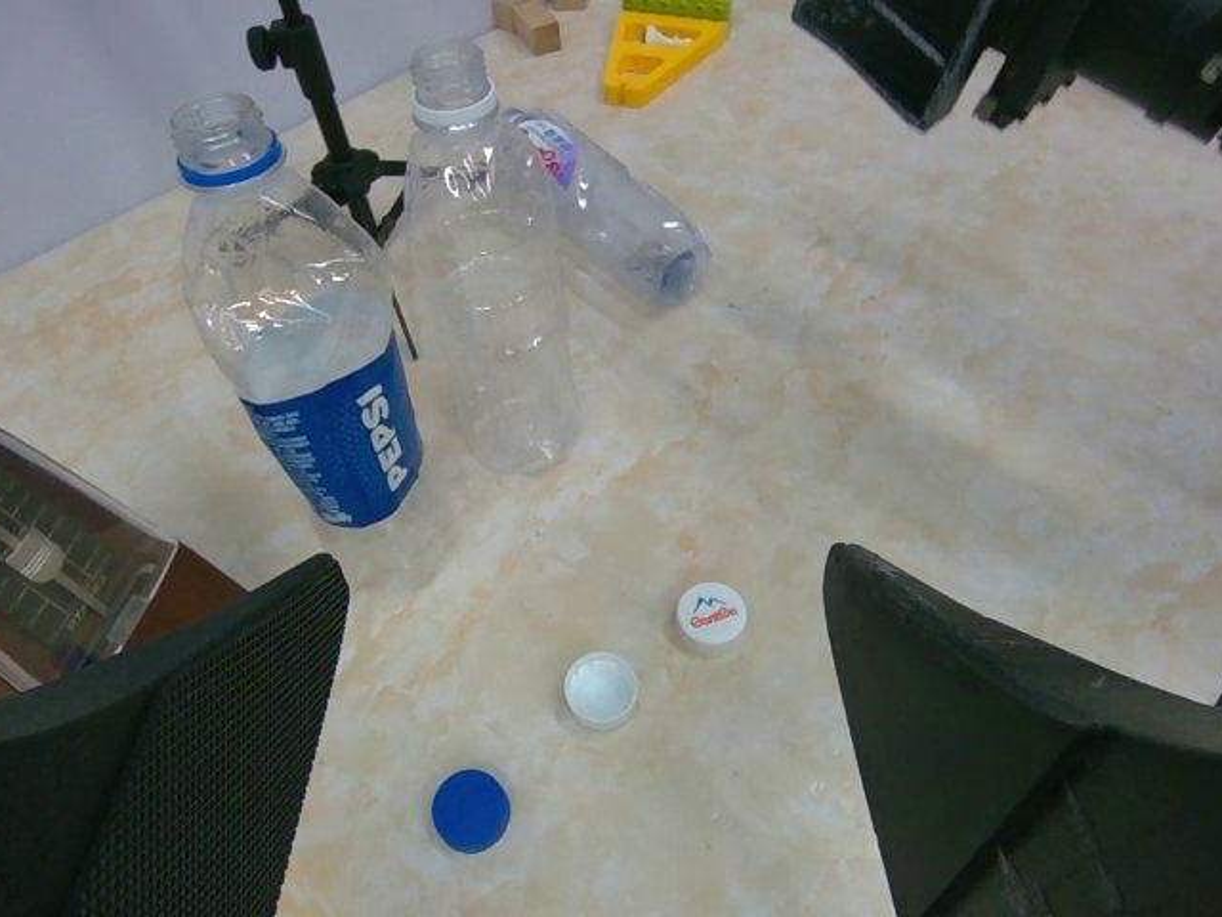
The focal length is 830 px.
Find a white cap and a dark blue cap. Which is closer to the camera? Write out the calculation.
White cap: at (711, 612), depth ≈ 36.7 cm
Dark blue cap: at (468, 801), depth ≈ 32.7 cm
Depths: 32.7 < 36.7
Closer: dark blue cap
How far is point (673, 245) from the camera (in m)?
0.486
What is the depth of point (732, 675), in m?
0.362
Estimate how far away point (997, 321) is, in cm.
47.9
